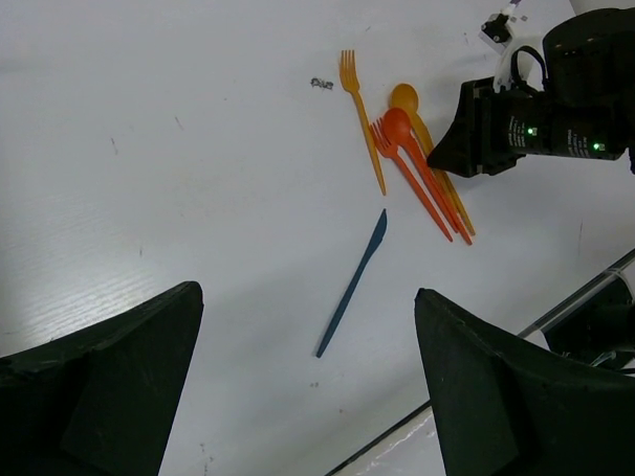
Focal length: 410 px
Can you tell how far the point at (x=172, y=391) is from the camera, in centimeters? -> 12.1
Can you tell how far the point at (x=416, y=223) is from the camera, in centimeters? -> 50.1
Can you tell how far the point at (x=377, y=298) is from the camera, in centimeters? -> 46.1
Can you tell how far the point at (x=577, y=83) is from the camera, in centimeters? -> 32.3
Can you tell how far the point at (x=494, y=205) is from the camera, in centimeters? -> 55.8
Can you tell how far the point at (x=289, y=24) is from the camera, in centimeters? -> 48.6
